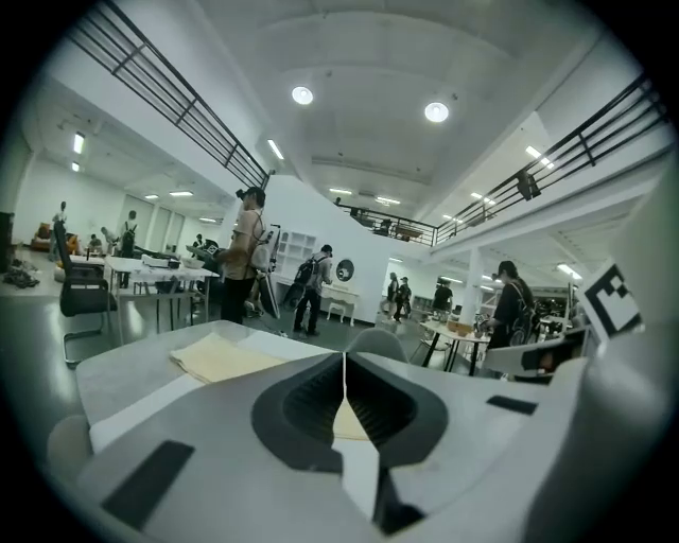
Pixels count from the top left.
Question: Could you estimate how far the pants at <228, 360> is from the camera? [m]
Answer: ~0.38 metres

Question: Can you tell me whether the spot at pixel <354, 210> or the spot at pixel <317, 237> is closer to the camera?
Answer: the spot at pixel <317, 237>

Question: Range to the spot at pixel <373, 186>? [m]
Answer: ~7.50 metres

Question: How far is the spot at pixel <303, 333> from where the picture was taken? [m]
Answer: ~2.51 metres

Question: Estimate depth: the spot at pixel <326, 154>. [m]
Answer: ~6.09 metres

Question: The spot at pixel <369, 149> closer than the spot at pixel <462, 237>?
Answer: no

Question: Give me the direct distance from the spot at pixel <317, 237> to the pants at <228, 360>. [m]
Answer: ~3.87 metres

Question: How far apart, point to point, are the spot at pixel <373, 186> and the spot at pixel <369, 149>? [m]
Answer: ~2.31 metres

